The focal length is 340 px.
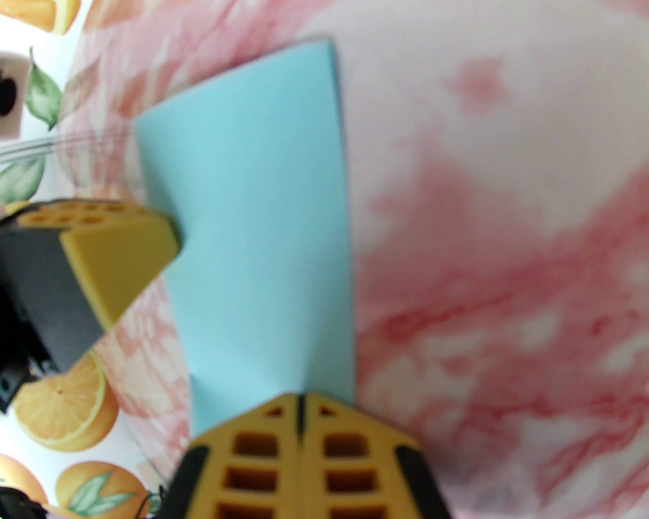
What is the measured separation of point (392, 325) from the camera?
0.068m

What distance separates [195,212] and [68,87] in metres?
0.403

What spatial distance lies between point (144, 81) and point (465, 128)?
0.457 feet

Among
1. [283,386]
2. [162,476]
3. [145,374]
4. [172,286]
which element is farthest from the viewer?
[162,476]

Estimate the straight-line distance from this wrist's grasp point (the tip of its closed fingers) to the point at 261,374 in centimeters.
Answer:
2.3

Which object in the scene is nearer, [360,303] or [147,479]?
[360,303]

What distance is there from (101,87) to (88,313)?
7.07 inches

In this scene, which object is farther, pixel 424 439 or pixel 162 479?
pixel 162 479

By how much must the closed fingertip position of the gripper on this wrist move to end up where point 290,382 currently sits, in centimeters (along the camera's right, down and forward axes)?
(-0.7, -0.9, 0.6)

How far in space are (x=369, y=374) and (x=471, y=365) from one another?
0.026 m

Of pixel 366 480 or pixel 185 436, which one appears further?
pixel 185 436

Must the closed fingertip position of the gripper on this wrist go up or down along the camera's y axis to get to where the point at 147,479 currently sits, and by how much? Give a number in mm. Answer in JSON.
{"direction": "down", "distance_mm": 463}

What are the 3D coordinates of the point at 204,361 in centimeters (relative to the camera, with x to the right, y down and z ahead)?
(-4.3, 4.7, 13.3)

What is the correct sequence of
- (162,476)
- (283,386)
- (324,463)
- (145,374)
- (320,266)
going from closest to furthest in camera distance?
1. (324,463)
2. (320,266)
3. (283,386)
4. (145,374)
5. (162,476)

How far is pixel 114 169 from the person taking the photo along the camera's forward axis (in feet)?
0.587

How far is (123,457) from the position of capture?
0.612 m

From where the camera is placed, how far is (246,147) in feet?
0.277

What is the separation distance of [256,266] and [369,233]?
0.038 metres

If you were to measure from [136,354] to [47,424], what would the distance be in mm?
597

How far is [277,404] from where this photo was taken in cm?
8.1

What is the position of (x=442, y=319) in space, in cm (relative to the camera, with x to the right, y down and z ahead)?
(2.6, 1.3, 5.9)

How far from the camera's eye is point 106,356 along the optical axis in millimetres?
437

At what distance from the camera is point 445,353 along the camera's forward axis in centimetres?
6.0

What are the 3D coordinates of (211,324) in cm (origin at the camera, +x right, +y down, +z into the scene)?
(-3.5, 2.8, 12.1)

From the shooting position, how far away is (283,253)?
85mm

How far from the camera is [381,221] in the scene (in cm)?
6.4

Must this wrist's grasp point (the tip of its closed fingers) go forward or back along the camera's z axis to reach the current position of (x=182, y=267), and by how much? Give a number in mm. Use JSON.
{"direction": "forward", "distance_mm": 36}
